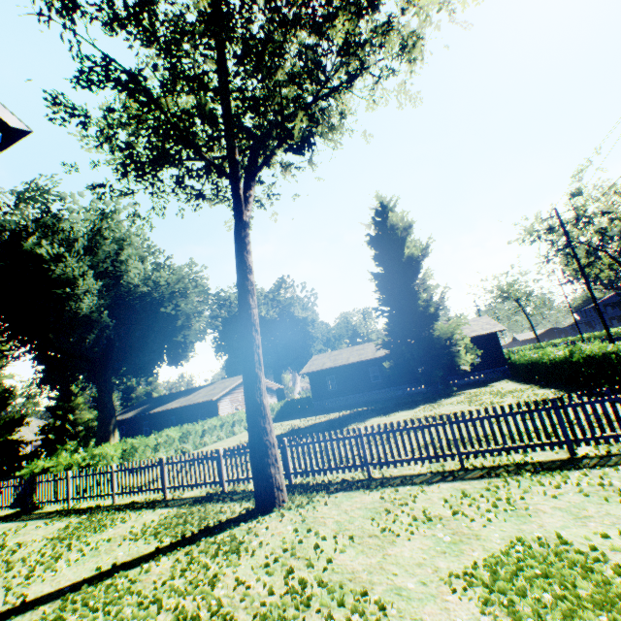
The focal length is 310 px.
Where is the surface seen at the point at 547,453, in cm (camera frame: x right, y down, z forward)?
(609, 368, 798)

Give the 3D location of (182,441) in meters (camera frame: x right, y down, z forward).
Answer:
(-9.02, 9.23, 21.95)

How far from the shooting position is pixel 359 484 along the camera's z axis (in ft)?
27.9

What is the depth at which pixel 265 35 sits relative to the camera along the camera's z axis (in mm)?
11812

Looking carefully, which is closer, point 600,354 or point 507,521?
point 507,521

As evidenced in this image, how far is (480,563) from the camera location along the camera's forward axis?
14.2ft

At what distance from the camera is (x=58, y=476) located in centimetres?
1319

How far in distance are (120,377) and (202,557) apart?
3979 centimetres

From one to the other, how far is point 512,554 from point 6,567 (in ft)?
36.3

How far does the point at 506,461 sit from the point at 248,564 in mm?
6666

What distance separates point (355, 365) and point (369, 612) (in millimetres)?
31295

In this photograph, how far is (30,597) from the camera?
5941 mm

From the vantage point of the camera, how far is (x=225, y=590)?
490 centimetres

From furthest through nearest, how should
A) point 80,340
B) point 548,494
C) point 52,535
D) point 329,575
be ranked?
point 80,340
point 52,535
point 548,494
point 329,575

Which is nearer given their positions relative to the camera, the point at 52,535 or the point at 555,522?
the point at 555,522

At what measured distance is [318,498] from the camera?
8.09 m

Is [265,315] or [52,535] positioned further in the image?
[265,315]

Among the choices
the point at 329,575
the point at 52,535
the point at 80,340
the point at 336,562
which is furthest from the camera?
the point at 80,340

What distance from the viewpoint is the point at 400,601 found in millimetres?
3930

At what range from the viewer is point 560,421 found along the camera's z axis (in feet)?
25.1

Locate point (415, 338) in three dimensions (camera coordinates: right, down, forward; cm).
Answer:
(992, 261, 2927)

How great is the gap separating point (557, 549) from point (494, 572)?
3.32 feet

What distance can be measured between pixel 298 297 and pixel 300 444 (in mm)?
46477
